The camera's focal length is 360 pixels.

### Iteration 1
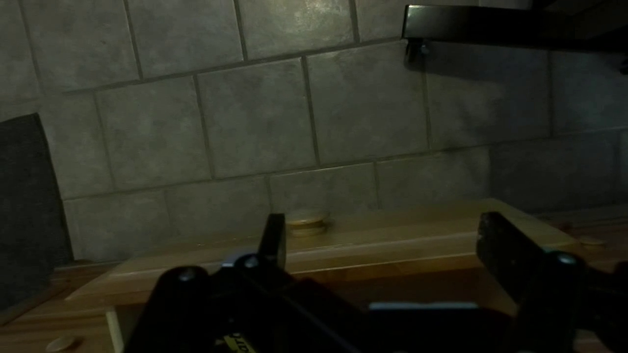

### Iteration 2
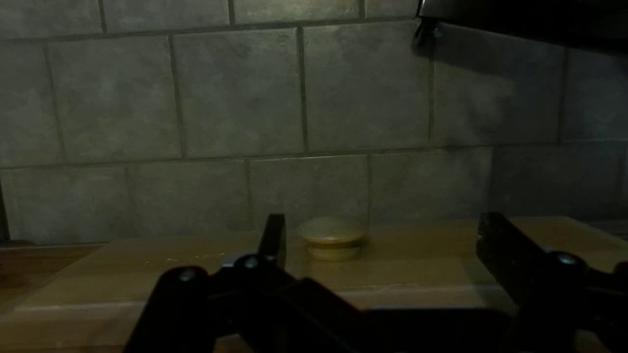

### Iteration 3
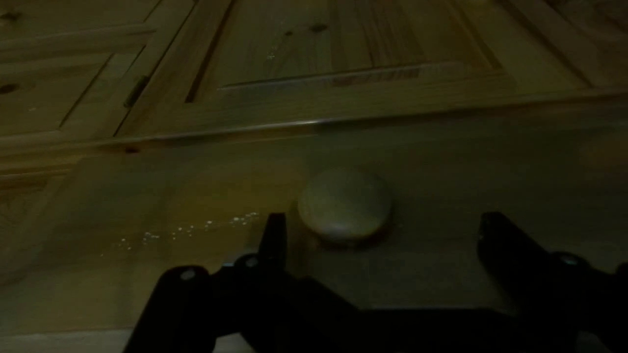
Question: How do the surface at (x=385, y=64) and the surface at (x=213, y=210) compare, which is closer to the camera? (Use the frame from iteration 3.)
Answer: surface at (x=213, y=210)

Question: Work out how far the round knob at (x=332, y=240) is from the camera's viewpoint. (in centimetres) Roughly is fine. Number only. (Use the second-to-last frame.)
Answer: 21

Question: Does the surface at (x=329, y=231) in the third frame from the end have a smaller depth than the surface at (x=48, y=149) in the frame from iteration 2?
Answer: yep

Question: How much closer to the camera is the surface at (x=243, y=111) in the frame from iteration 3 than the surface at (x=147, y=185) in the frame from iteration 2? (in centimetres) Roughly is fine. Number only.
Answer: 62

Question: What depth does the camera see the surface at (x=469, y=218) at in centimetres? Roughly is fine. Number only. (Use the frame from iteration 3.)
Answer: 19

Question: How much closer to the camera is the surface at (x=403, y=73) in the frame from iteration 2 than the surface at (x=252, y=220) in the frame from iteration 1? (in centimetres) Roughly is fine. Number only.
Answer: 19

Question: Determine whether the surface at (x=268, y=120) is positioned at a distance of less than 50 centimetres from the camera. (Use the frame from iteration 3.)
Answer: yep

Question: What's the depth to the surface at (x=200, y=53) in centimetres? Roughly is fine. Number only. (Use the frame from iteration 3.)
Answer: 39

